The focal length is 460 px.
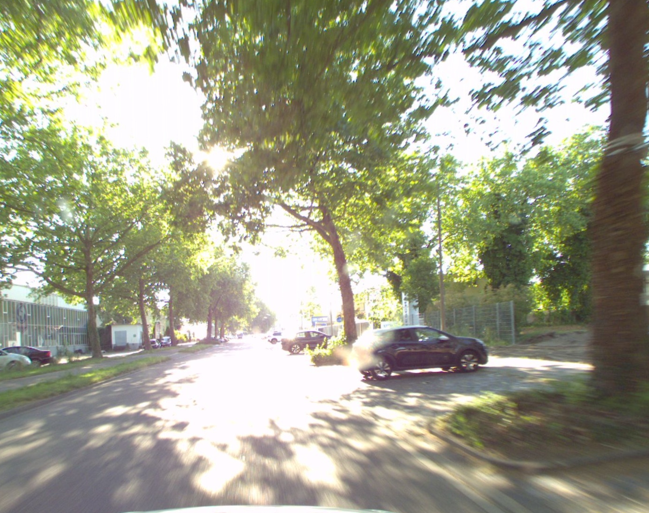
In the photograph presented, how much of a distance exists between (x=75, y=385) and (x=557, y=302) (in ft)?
173

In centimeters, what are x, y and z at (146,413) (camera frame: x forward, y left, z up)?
(790, 338, -290)

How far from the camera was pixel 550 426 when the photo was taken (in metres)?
5.45

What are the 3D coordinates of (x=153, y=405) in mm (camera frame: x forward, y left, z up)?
(8626, 3536, -3004)

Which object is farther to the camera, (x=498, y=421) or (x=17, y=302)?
(x=17, y=302)

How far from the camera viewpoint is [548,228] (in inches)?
1991

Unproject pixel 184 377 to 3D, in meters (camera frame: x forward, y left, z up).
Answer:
(15.12, 4.98, -4.15)

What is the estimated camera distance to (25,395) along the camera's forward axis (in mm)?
9888

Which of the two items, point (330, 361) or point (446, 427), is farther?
point (330, 361)

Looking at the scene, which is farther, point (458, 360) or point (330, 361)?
point (330, 361)

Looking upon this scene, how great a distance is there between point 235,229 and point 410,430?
952cm

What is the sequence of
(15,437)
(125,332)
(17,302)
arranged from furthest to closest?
1. (125,332)
2. (17,302)
3. (15,437)

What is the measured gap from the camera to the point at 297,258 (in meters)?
25.6

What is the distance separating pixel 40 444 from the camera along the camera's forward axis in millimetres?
5499

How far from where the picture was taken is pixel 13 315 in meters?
42.7

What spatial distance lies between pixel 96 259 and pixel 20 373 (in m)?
15.7

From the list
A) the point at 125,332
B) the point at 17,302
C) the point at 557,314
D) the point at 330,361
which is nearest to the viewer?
the point at 330,361

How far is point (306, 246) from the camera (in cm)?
2636

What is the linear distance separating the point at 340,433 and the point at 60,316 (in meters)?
59.0

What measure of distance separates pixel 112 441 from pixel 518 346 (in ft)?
68.1

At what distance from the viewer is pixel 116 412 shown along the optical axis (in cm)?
806

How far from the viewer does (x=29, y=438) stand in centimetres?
589

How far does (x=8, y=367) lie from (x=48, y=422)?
1371 cm
